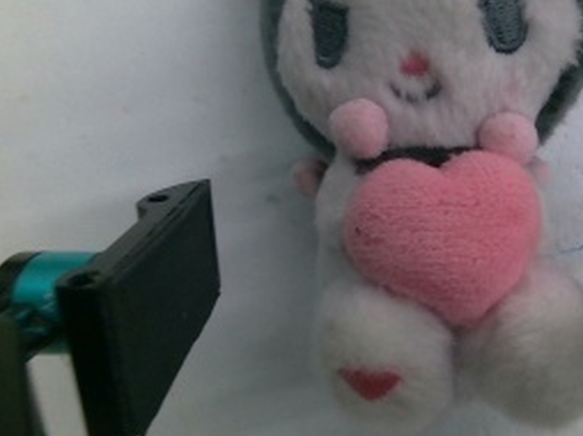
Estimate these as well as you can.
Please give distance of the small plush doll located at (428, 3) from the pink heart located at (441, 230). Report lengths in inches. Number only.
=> 1.4
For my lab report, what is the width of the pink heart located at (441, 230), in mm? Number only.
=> 27
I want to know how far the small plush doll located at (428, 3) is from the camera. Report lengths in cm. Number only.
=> 7.7
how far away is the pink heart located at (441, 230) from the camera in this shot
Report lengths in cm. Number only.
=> 6.9
